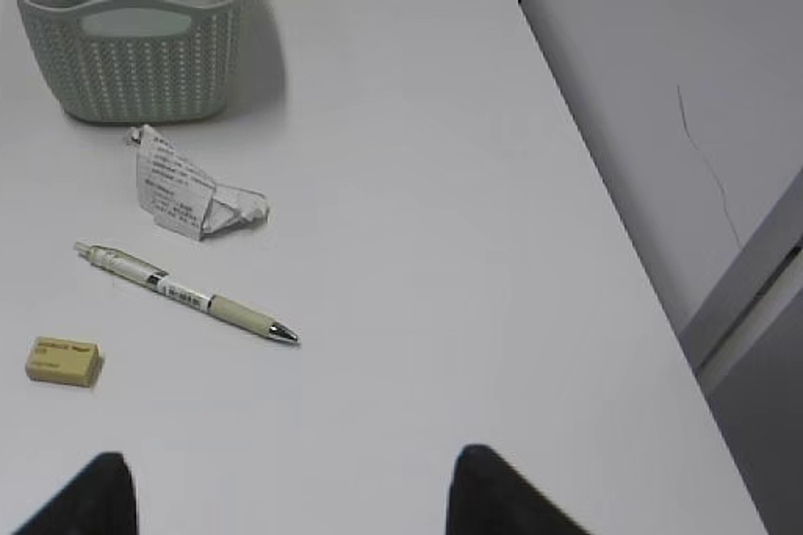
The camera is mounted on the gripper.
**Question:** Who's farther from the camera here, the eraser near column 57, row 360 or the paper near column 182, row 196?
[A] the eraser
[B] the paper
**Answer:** B

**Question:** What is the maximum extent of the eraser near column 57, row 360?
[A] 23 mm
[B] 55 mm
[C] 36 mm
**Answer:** C

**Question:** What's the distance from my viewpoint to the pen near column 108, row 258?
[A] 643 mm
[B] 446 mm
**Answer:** B

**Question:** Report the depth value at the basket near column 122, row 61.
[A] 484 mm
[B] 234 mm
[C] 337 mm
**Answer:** A

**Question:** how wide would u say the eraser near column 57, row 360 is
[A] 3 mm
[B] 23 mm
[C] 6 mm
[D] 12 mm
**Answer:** B

